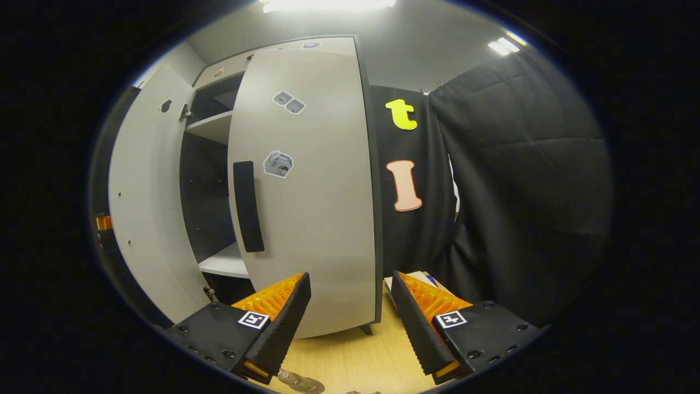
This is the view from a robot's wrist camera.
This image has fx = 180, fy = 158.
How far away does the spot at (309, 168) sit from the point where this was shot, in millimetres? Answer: 289
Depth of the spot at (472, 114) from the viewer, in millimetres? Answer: 664
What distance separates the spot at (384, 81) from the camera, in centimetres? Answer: 96.9
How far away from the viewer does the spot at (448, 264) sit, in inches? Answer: 37.3
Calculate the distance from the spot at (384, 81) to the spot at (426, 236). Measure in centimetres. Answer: 125.3
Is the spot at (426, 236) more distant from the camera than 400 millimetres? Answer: yes
